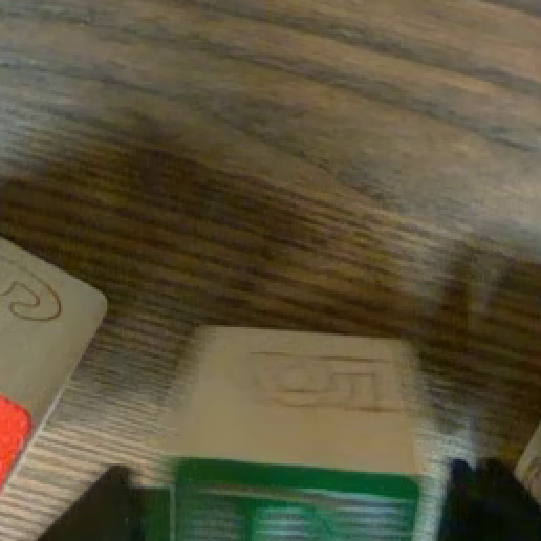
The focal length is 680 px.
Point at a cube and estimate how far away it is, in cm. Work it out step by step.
Location: (292, 443)
Endpoints: (173, 461), (417, 486)
Apparent span = sqrt((417 - 173)**2 + (486 - 461)**2) = 245 px
Physical span ~ 2.7 cm
Depth = focal length * physical span / apparent span = 680 * 2.7 / 245 = 7.5 cm
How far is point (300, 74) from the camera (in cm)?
8.8
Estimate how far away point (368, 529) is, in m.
0.075
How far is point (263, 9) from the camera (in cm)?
8.5
